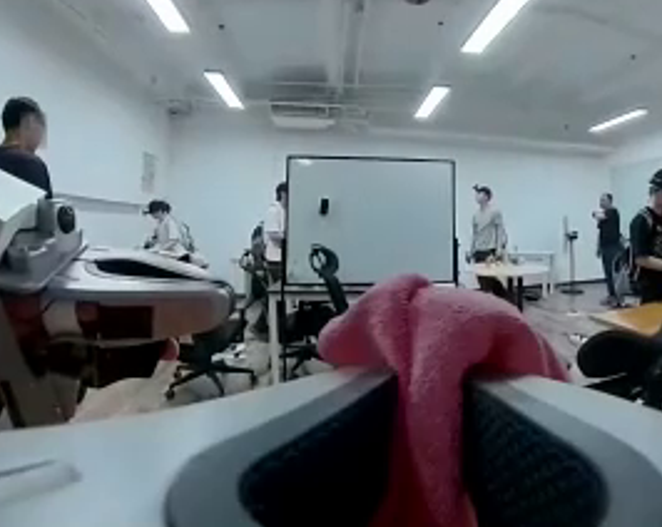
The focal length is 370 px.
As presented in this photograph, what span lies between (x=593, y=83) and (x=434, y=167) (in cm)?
432.4

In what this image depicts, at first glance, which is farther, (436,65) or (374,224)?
(436,65)

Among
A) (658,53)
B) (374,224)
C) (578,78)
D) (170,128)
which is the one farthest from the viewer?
(170,128)

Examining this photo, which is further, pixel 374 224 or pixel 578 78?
pixel 578 78

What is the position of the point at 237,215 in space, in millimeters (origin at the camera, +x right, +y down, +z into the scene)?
(-1460, -724, 5969)

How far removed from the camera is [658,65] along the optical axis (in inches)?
138.13

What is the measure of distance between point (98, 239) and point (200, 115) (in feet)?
8.277

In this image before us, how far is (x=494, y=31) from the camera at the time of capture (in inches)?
95.92

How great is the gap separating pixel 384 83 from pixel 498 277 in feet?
11.334

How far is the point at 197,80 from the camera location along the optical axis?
5289 millimetres

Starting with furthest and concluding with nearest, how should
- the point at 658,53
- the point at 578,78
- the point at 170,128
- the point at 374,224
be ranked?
1. the point at 170,128
2. the point at 578,78
3. the point at 658,53
4. the point at 374,224

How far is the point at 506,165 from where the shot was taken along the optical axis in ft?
17.533

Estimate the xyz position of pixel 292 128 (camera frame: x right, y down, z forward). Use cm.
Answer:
(-66.3, -208.2, 574.0)

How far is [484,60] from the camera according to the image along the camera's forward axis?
14.163 ft

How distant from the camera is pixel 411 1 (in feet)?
7.298

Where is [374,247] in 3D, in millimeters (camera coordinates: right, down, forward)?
(301, -111, 2668)

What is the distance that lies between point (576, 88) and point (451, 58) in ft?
7.740

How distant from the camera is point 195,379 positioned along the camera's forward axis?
320.4cm

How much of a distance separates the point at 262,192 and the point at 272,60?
6.540 feet

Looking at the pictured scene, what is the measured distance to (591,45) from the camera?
3455 millimetres

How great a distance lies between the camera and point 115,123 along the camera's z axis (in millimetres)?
4739

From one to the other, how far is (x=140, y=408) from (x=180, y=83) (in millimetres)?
4665

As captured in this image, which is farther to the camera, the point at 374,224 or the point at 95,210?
the point at 95,210
